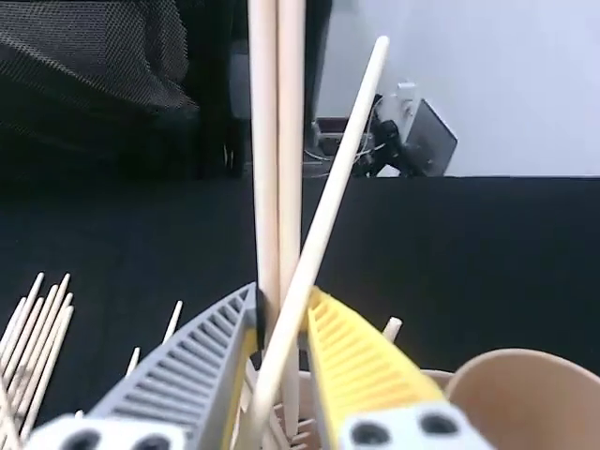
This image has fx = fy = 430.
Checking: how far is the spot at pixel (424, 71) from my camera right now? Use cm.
The depth of the spot at pixel (424, 71) is 142.7 centimetres.
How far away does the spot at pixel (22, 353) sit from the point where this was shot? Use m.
The estimated depth of the spot at pixel (22, 353) from the camera is 0.342 metres.
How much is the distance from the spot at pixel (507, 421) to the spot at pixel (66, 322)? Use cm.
The direct distance between the spot at pixel (507, 421) and the spot at pixel (66, 322) works out to 33.5 centimetres.
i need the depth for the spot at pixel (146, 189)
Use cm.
The spot at pixel (146, 189) has a depth from the camera of 50.5 centimetres.
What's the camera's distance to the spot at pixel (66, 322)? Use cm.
The distance from the camera to the spot at pixel (66, 322) is 36.4 centimetres.
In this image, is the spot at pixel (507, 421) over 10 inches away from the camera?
no
